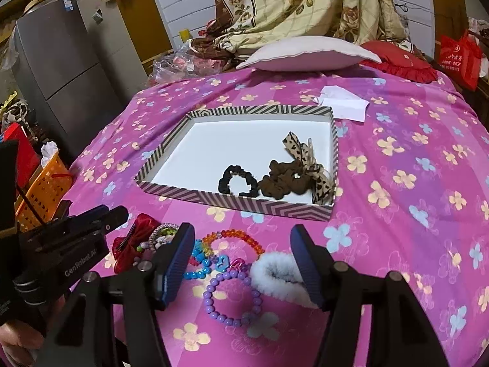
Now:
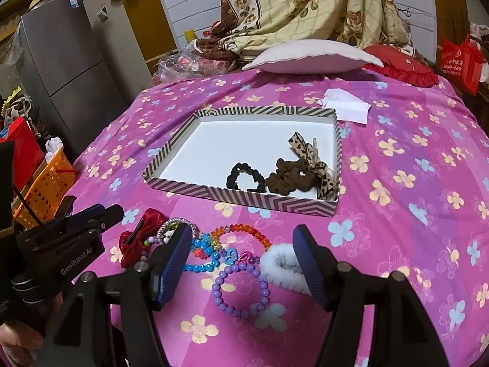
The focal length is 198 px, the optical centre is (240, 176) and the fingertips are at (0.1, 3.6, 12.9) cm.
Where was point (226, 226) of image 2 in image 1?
[218, 231]
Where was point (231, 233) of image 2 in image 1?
[223, 238]
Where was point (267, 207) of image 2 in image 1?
[260, 212]
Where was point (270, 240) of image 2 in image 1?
[263, 246]
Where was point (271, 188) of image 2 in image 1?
[265, 192]
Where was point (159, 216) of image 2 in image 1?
[150, 222]
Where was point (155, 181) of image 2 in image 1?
[147, 185]
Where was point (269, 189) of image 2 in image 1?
[263, 192]
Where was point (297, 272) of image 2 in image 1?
[289, 282]
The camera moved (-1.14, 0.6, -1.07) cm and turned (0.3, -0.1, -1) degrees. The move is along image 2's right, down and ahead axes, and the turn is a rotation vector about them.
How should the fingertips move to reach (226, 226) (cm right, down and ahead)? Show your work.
Same point in image 1: (218, 231)
Lens distortion: small
Corrected for the turn = (218, 231) rotated by (-0.3, 0.1, 1) degrees = (217, 232)
Disparity in x = 217 - 226 = -9 px, too small to triangulate
Depth by eye ≈ 26.1 cm
Right of the camera ≈ -1.9 cm
Down from the camera ≈ 6.8 cm
Offset = (right, down, depth) - fingertips = (-1.9, 6.8, 26.1) - (0.1, 3.6, 12.9) = (-2.0, 3.2, 13.2) cm
Between the fingers? no
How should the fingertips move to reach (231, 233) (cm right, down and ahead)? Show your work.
Same point in image 1: (223, 238)
Lens distortion: small
Corrected for the turn = (223, 238) rotated by (-0.3, 0.1, 1) degrees = (222, 239)
Disparity in x = 222 - 231 = -9 px, too small to triangulate
Depth by eye ≈ 26.0 cm
Right of the camera ≈ -1.2 cm
Down from the camera ≈ 7.7 cm
Offset = (right, down, depth) - fingertips = (-1.2, 7.7, 26.0) - (0.1, 3.6, 12.9) = (-1.3, 4.1, 13.1) cm
Between the fingers? no
